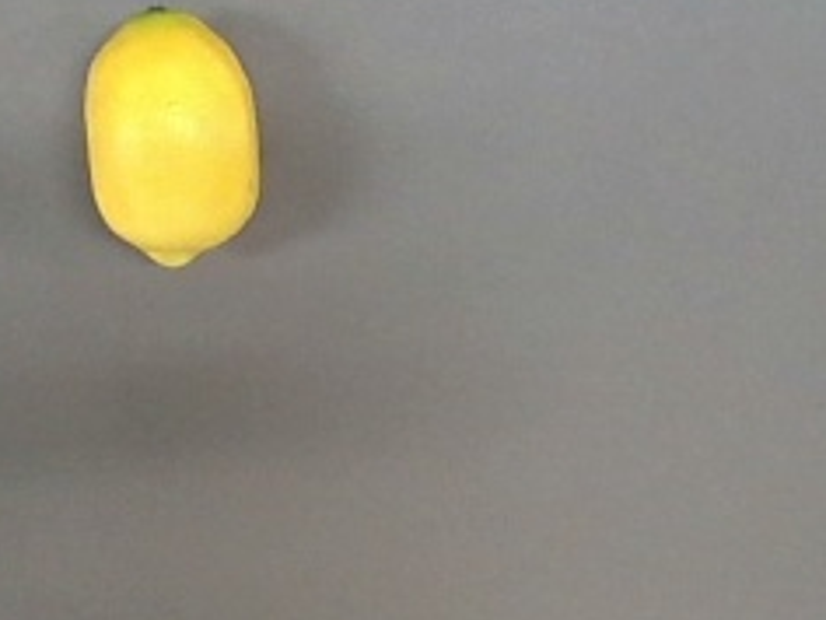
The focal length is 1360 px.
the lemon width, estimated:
5.8 cm
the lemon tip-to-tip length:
9.1 cm
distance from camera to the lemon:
46.2 cm
